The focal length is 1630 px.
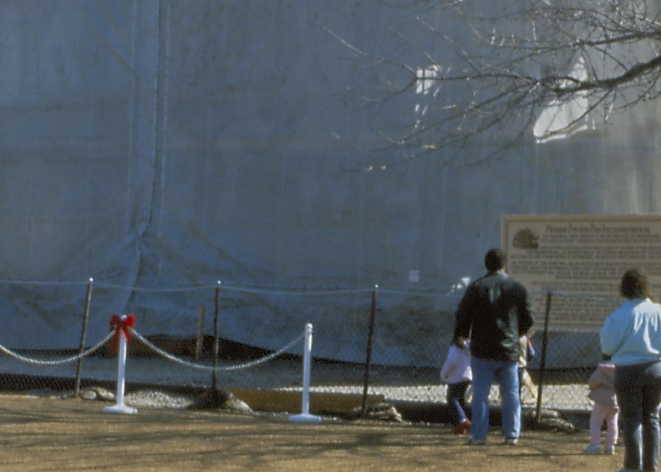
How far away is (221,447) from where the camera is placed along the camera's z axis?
1341 cm

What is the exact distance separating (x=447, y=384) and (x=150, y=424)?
2821mm

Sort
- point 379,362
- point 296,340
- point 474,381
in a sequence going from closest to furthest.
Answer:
point 474,381 < point 296,340 < point 379,362

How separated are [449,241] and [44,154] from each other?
6.60 meters

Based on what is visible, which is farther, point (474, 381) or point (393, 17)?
point (393, 17)

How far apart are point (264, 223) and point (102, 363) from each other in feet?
8.99

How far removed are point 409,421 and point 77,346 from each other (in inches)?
301

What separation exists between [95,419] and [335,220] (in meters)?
6.18

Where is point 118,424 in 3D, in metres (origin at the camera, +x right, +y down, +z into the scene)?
(-1.94, 1.71, 15.02)

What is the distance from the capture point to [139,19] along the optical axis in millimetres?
22595

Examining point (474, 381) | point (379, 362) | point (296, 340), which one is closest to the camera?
point (474, 381)

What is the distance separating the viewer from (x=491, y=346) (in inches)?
541

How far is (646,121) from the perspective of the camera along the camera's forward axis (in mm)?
19123

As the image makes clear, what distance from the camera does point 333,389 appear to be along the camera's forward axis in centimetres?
1759

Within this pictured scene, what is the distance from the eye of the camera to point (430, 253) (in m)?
20.2

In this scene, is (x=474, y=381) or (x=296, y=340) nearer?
(x=474, y=381)

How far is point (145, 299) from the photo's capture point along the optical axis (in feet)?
72.9

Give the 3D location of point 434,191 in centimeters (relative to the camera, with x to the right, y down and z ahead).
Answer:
(128, -54, 2016)

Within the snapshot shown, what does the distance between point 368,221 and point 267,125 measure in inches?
78.7

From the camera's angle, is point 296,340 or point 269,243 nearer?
point 296,340

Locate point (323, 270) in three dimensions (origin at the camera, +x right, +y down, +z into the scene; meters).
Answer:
(-0.09, 0.44, 20.94)

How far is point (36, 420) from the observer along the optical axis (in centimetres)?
1520

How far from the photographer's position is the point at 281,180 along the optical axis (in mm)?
21224
